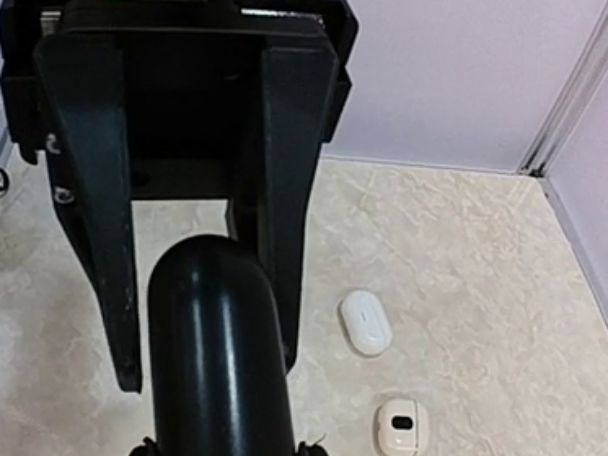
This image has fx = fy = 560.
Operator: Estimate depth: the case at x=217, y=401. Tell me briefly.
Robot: It's 8.3 cm away.
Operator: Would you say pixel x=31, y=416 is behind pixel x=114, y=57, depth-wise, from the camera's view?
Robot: Yes
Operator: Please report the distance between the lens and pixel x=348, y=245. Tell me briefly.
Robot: Maybe 60.0 cm.
